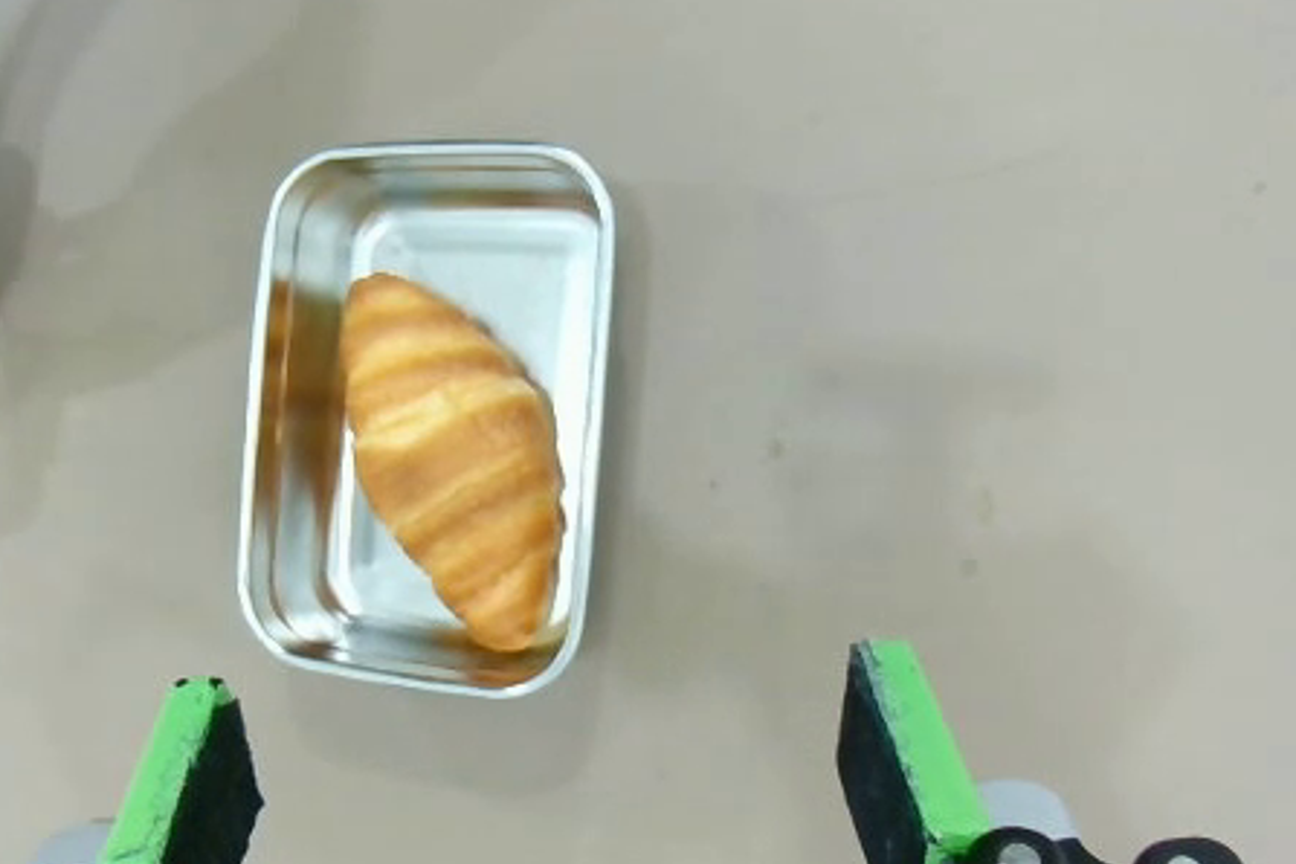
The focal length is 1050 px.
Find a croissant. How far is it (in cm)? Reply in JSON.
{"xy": [450, 421], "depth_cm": 34.9}
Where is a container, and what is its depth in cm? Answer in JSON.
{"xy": [503, 230], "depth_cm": 39.3}
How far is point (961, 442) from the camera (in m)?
0.347
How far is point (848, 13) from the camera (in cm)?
35.8
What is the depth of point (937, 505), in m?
0.350
